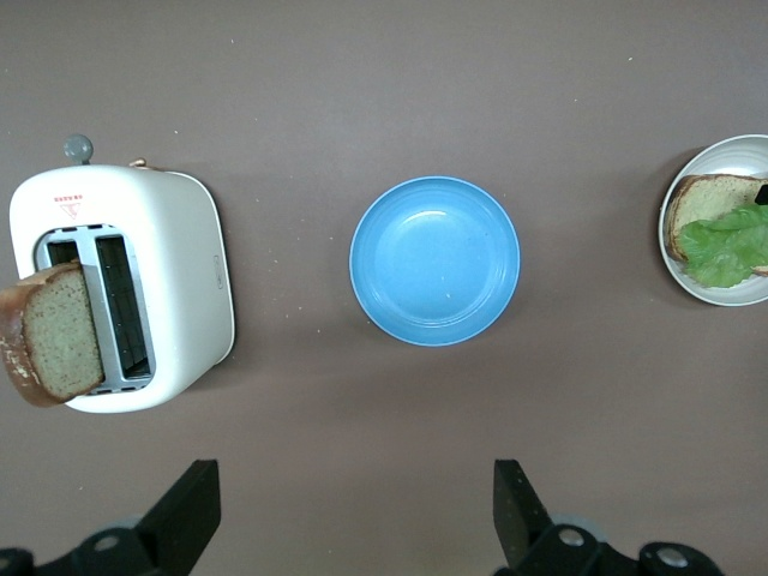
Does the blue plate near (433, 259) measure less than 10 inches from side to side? Yes
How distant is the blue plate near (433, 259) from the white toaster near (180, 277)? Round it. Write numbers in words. Eleven inches
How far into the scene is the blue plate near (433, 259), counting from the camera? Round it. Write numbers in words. Twenty-two inches
